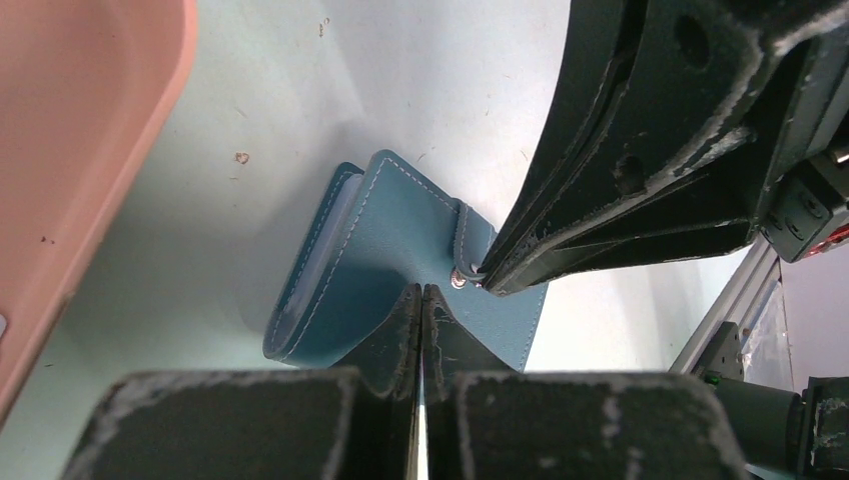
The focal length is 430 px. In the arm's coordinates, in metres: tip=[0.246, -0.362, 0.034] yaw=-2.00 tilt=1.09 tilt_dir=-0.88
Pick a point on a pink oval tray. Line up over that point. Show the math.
Pink oval tray: pixel (79, 151)
Spot straight below the gripper: (379, 289)
Gap right in the image: about -0.094 m
Gap up in the image: about 0.039 m
Image right, in the arm's axes = (cos(yaw), sin(yaw)) = (cos(-2.00), sin(-2.00)) = (-0.416, -0.909)
Image up, in the arm's axes = (-sin(yaw), cos(yaw)) = (0.909, -0.416)
Move = gap right * image right + gap up * image up = -0.094 * (-0.416, -0.909) + 0.039 * (0.909, -0.416) = (0.075, 0.069) m
Goal = tip + move = (0.246, -0.362) + (0.075, 0.069) = (0.321, -0.293) m
Length of the move = sqrt(0.075^2 + 0.069^2) = 0.102 m
Lined up to begin with (within 0.02 m)? 0.102 >= 0.02, so no
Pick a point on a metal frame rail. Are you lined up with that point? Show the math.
Metal frame rail: pixel (723, 317)
Spot straight below the gripper: (379, 289)
Gap right in the image: about 0.400 m
Gap up in the image: about -0.047 m
Image right, in the arm's axes = (cos(yaw), sin(yaw)) = (cos(-2.00), sin(-2.00)) = (-0.416, -0.909)
Image up, in the arm's axes = (-sin(yaw), cos(yaw)) = (0.909, -0.416)
Move = gap right * image right + gap up * image up = 0.400 * (-0.416, -0.909) + (-0.047) * (0.909, -0.416) = (-0.209, -0.344) m
Goal = tip + move = (0.246, -0.362) + (-0.209, -0.344) = (0.037, -0.706) m
Length of the move = sqrt((-0.209)^2 + (-0.344)^2) = 0.403 m
Lined up (within 0.02 m)? 0.403 >= 0.02, so no
